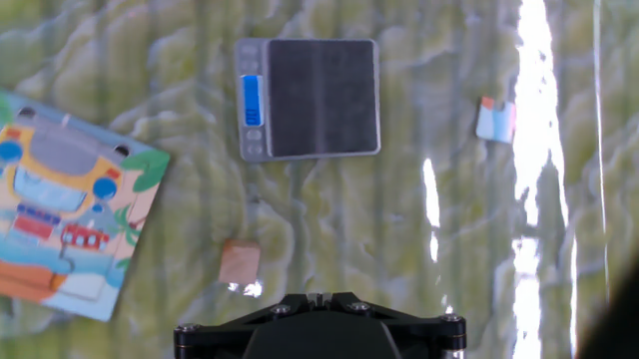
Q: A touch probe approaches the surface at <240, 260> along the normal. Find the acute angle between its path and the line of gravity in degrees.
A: 3°.
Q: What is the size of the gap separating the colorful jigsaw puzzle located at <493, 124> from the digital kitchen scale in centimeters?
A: 10.7 centimetres.
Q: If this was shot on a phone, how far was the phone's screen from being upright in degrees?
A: 78°.
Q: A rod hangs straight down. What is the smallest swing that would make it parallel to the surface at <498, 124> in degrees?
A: 89°.
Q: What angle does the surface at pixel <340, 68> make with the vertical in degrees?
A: 90°.
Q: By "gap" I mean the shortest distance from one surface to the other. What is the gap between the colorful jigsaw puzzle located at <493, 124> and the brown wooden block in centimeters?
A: 24.4 centimetres.
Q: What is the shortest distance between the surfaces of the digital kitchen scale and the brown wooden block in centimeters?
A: 6.9 centimetres.
